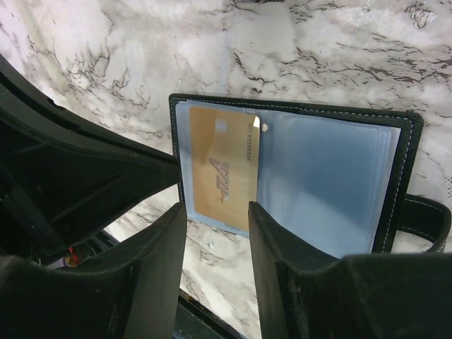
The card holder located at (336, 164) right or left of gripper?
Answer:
right
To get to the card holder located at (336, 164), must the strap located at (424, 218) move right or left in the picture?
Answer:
left
